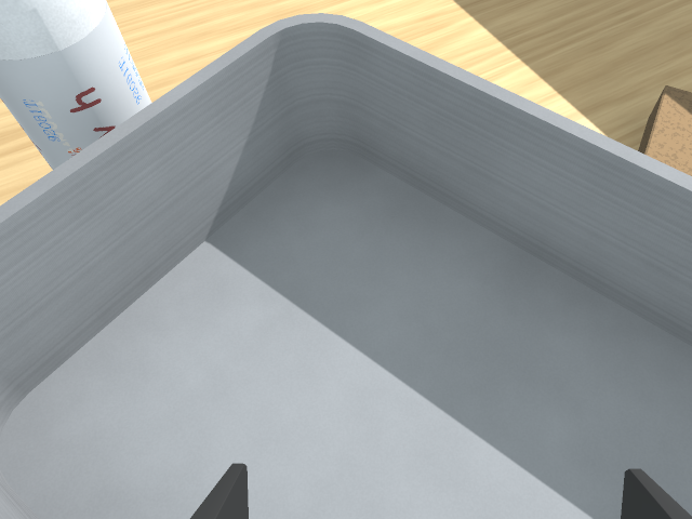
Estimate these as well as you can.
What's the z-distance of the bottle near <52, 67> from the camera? 7.2 inches
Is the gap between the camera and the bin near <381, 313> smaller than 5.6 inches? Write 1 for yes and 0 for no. 0
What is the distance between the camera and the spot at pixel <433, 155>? 9.0 inches
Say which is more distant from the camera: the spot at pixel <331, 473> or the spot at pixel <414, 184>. the spot at pixel <414, 184>
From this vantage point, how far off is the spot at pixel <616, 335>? 8.1 inches
